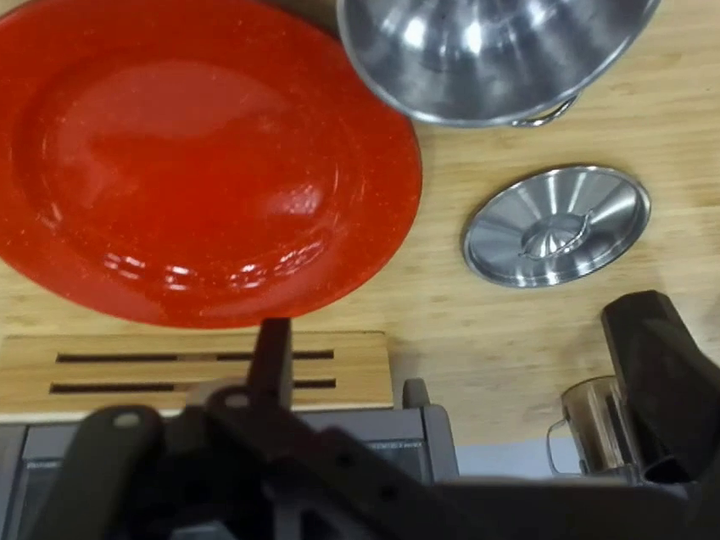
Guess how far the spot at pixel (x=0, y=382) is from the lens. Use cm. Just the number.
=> 44.4
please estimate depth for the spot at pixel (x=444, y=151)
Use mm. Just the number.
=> 363
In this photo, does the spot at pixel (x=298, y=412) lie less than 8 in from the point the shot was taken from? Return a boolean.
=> false
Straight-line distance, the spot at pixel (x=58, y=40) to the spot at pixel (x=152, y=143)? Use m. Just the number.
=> 0.078
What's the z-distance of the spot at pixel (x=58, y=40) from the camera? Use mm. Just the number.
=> 279
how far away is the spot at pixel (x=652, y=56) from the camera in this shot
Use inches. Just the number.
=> 12.5
